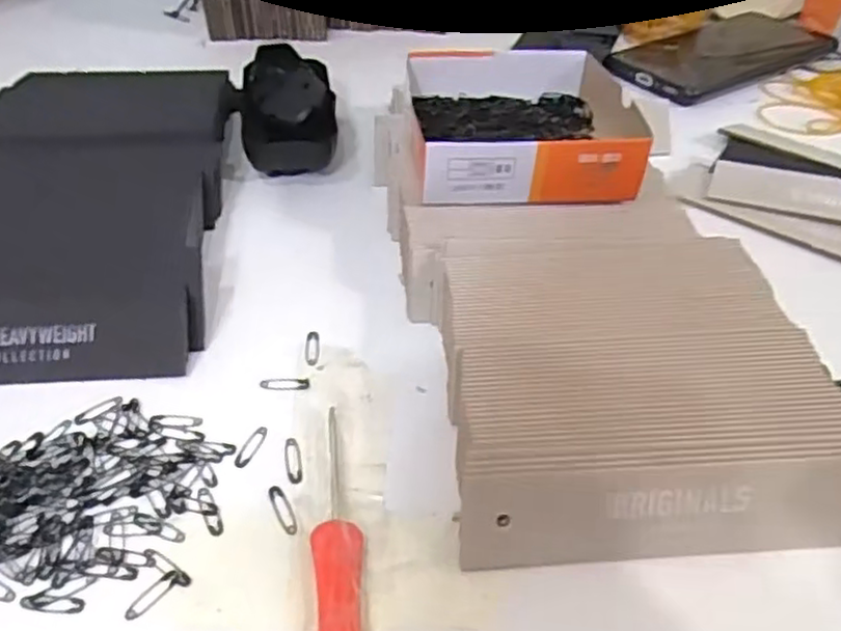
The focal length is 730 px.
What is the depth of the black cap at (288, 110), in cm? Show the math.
Edges: (286, 43), (286, 175)
Actual size ≈ 7.6 cm
Size in the image = 175 - 43 = 132 px
Depth = focal length × actual size / size in the image = 730 × 7.6 / 132 = 42.0 cm
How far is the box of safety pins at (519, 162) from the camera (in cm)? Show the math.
Edges: (409, 125), (649, 125)
Actual size ≈ 11.8 cm
Size in the image = 649 - 409 = 240 px
Depth = focal length × actual size / size in the image = 730 × 11.8 / 240 = 35.9 cm
